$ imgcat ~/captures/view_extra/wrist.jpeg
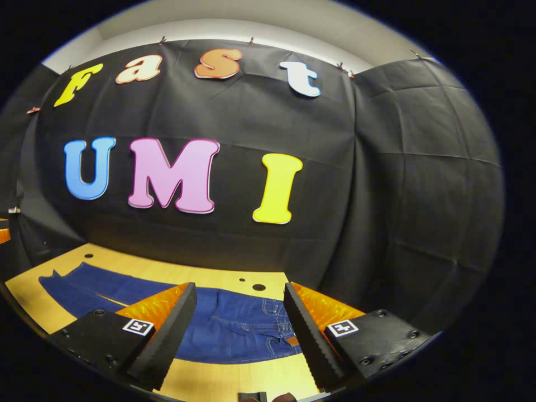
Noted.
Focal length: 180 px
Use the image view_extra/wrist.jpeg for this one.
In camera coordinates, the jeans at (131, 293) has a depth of 39.5 cm.
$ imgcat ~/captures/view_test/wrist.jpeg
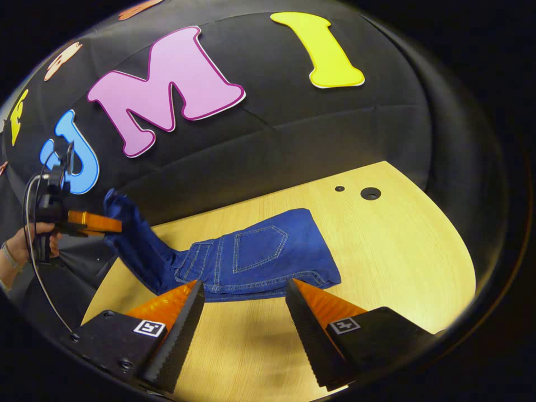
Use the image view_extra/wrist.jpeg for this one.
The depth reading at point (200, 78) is 48.2 cm.
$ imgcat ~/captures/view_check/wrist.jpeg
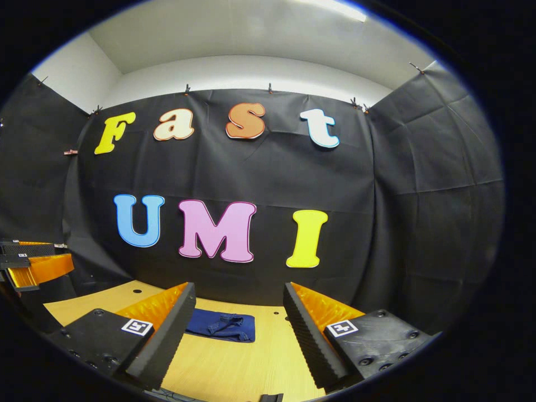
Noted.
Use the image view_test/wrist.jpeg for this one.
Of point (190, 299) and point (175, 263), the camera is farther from point (175, 263).
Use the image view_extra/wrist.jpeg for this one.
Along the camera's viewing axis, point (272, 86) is 54.8 cm out.
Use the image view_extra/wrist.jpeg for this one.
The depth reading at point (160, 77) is 42.9 cm.
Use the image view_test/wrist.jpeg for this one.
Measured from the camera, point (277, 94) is 32.3 cm away.
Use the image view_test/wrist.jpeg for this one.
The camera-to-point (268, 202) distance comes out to 49.7 cm.
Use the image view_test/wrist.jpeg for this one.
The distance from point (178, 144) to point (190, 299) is 39.6 cm.
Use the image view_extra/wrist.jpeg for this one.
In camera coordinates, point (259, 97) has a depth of 54.5 cm.
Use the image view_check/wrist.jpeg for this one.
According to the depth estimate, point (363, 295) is 74.3 cm from the camera.
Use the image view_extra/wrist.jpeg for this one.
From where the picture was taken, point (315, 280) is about 84.8 cm away.
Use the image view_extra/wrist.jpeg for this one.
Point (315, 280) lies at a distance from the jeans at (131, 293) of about 85.2 cm.
